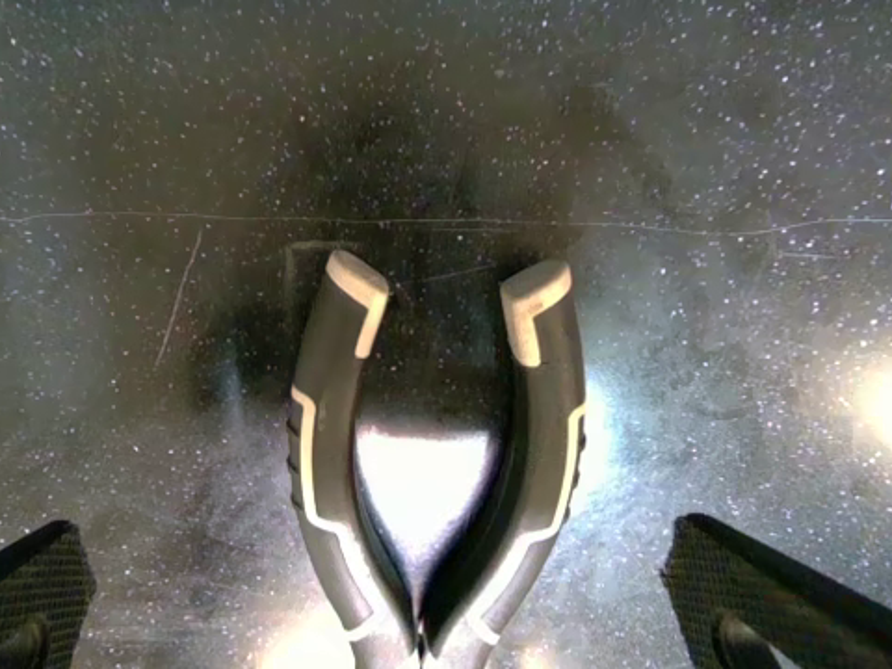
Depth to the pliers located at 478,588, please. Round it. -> 5 in
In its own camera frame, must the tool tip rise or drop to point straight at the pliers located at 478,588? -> Down
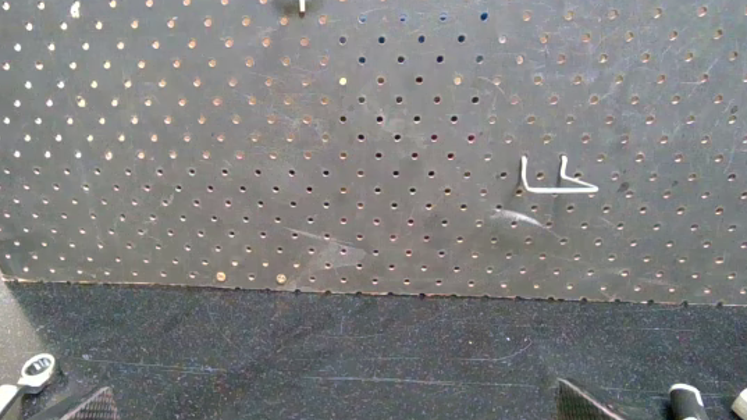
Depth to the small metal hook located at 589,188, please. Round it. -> 12 in
